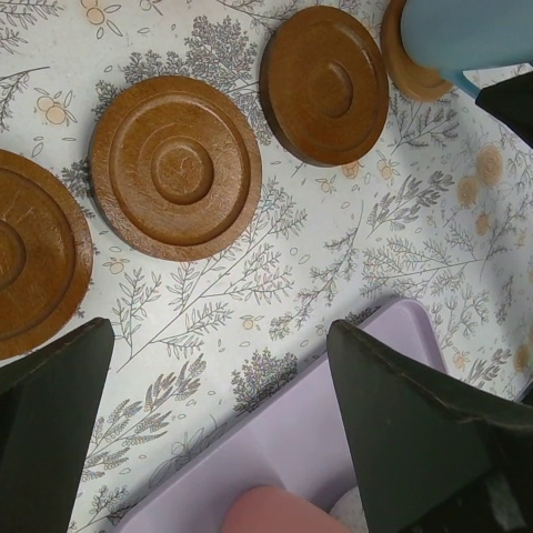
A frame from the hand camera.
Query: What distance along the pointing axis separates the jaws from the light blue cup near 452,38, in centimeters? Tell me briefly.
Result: Roughly 23.3 centimeters.
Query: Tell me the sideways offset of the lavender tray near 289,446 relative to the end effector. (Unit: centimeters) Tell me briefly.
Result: My estimate is 4.9 centimeters right.
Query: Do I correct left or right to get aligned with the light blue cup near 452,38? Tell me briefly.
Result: Right, no doubt.
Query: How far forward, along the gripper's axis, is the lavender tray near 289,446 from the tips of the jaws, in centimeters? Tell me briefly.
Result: About 2.5 centimeters.
